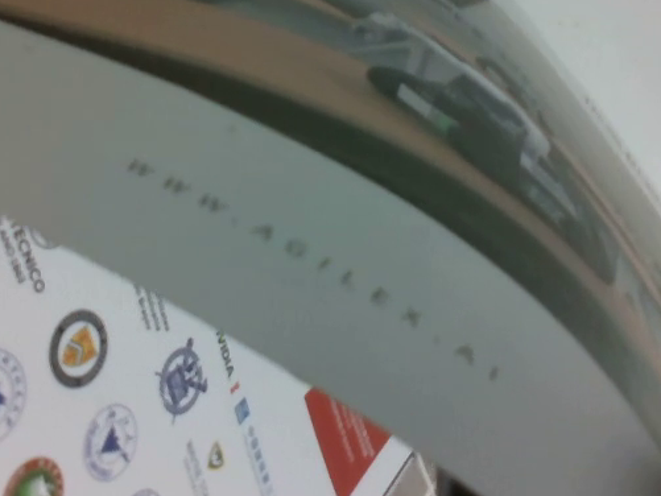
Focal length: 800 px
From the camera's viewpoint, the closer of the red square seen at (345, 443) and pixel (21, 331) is pixel (21, 331).
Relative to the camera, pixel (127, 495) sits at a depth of 20.4 cm.
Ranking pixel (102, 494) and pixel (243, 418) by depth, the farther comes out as pixel (243, 418).
